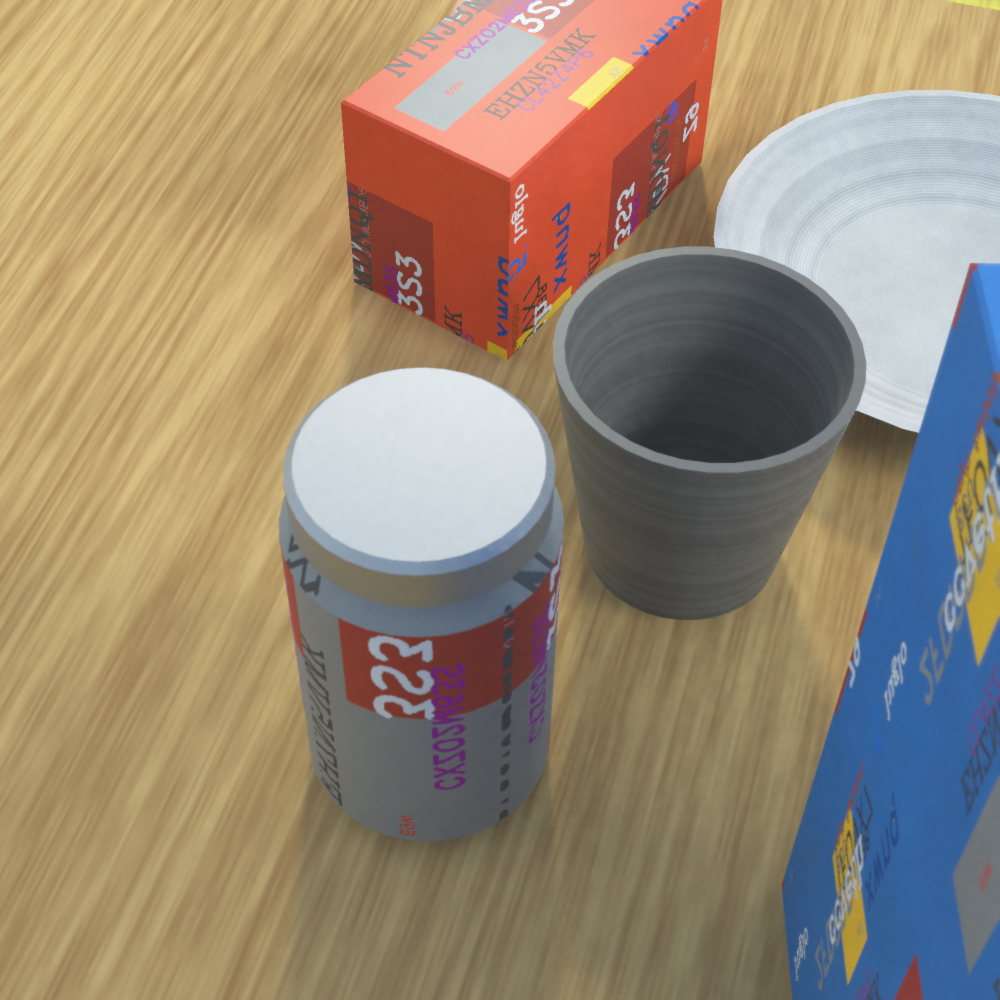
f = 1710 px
Operator: I wonder if the jar located at (424, 598) is further away from the camera than the box located at (521, 153).
Robot: no
Operator: What's the depth to the spot at pixel (295, 789)? Tell me briefly.
Robot: About 43.8 cm from the camera.
Operator: Which is more close to camera, the spot at pixel (790, 873) or the spot at pixel (527, 230)? Answer in a sentence.
Robot: The spot at pixel (790, 873) is the nearer one.
Operator: what depth is the cup located at (706, 397) at
Answer in a sentence.
Robot: That's 48.5 cm.
Operator: Estimate the distance from the camera to the spot at pixel (514, 237). Tell me briefly.
Robot: Roughly 49.7 cm from the viewpoint.
Operator: I'm checking: the spot at pixel (866, 919) further than 55 cm from the camera?
Robot: no
Operator: How far off is the spot at pixel (514, 237) from the jar located at (424, 598)? Tell me briefly.
Robot: Just about 17.8 cm.
Operator: Length of the straight line joining the cup located at (706, 397) and the box located at (521, 153)? Tell me briefly.
Robot: approx 8.7 cm
